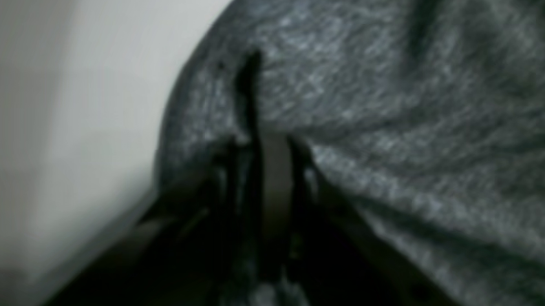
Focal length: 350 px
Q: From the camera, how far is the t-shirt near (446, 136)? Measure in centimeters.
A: 12.3
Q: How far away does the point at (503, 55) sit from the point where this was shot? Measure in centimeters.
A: 12.7
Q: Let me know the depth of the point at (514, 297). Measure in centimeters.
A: 12.5
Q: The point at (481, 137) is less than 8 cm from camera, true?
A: No.
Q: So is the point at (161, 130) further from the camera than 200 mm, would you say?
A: No.
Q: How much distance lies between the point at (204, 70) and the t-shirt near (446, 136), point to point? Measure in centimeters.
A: 8.4
